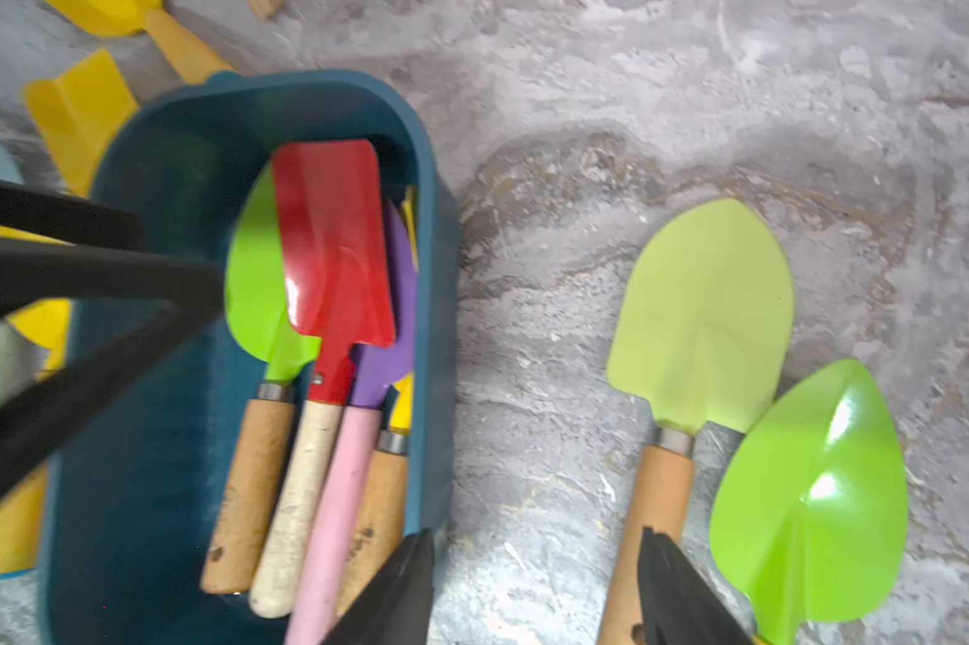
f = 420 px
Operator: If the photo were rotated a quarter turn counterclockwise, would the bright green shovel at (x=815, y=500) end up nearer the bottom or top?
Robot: top
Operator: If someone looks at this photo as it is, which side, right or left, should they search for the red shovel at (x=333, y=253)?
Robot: left
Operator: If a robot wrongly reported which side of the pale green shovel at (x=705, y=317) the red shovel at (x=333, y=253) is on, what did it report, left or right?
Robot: right
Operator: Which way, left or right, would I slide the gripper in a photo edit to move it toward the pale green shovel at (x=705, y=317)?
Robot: right
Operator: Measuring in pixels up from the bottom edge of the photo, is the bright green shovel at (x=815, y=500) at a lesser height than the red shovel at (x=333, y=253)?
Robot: yes
